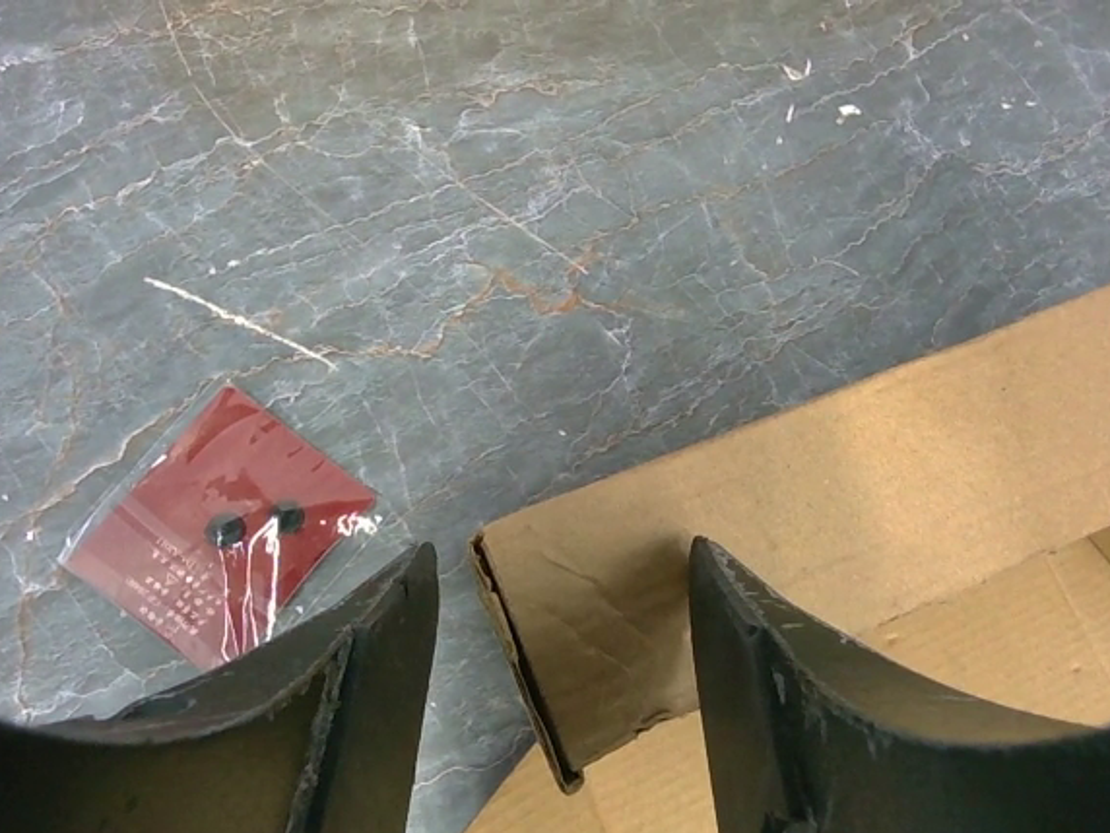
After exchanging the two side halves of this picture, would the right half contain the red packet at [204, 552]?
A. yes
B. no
A

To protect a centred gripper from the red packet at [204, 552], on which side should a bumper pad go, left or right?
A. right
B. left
B

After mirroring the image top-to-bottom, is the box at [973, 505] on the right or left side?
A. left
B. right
B

